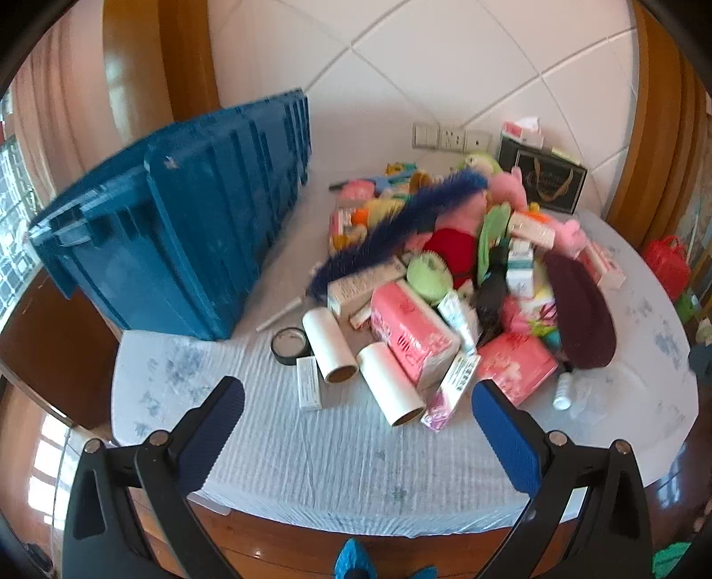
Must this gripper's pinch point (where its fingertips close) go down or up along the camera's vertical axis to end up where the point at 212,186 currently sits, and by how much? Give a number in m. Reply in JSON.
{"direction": "up", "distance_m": 0.159}

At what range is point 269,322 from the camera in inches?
16.36

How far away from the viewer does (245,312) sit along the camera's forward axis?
17.43 inches

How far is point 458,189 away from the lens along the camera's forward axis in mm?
367

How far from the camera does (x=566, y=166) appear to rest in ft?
1.867

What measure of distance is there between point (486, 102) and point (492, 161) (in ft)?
0.746

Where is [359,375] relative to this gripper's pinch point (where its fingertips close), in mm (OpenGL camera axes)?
(9, -63, -226)

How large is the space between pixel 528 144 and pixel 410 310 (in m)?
0.712

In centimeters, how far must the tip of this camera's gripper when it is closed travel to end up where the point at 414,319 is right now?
19.1

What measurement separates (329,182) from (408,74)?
0.424m

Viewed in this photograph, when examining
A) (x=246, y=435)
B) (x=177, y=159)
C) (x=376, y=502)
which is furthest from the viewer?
(x=246, y=435)

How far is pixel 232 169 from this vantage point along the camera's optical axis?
0.915 feet

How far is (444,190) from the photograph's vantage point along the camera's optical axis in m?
0.369

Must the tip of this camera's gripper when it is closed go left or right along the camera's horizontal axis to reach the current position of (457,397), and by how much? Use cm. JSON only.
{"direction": "right", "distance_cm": 11.9}

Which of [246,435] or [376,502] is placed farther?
[246,435]

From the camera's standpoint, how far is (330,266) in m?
0.381

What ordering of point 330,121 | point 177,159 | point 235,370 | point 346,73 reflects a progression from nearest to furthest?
point 177,159, point 235,370, point 346,73, point 330,121

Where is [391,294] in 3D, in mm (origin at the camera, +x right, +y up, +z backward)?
(47, 9, -337)

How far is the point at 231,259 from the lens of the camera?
0.319 meters

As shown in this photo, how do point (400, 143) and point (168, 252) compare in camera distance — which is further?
point (400, 143)

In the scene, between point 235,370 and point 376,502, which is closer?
point 376,502

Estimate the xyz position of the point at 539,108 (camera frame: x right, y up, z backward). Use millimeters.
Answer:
(598, 619, -560)

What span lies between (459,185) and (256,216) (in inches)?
11.98

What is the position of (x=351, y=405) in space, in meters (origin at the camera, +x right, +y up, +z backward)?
(-0.002, -0.132, -0.330)

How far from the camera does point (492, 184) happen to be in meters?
0.491

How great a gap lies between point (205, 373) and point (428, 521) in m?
0.368

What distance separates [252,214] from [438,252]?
0.268 m
